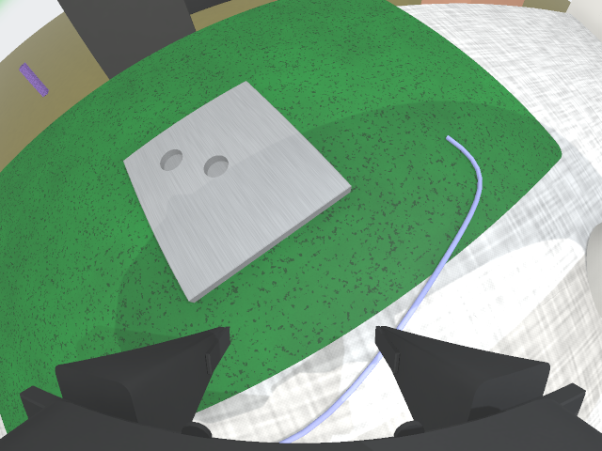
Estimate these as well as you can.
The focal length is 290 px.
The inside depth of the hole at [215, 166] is 0.007 m.
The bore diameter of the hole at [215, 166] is 0.017 m.
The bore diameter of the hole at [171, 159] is 0.018 m.
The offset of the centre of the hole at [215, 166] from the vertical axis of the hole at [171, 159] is 0.036 m.
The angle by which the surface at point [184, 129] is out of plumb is 90°.
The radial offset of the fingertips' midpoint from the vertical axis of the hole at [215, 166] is 0.116 m.
